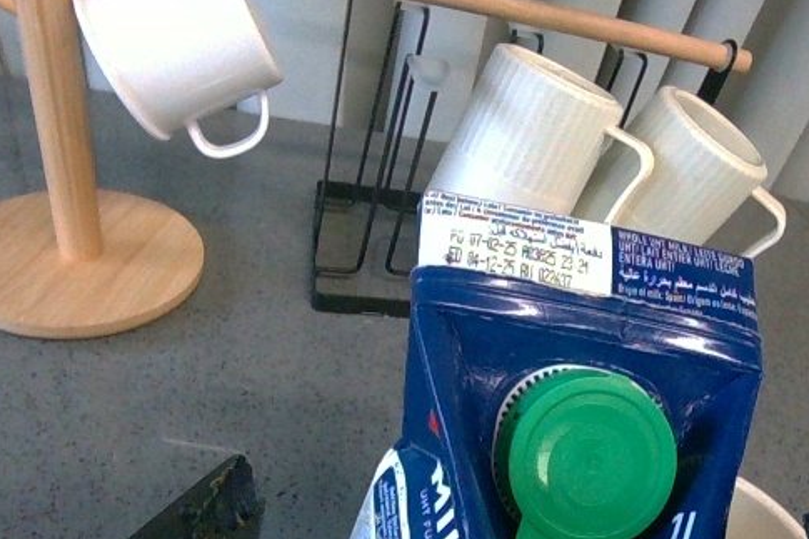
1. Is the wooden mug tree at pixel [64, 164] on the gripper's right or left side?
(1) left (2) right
1
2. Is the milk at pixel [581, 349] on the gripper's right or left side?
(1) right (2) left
1
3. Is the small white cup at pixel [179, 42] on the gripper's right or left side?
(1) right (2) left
2
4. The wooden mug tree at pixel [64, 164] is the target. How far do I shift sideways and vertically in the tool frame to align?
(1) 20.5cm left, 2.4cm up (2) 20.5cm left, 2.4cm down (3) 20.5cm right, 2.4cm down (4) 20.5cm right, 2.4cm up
2
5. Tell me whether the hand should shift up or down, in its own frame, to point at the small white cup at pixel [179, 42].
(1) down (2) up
2
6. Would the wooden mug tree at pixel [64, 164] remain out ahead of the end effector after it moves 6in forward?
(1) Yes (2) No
1
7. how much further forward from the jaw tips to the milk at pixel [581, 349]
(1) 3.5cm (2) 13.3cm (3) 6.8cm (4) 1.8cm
4
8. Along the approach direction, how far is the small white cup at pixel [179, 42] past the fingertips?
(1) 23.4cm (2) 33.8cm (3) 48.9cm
1
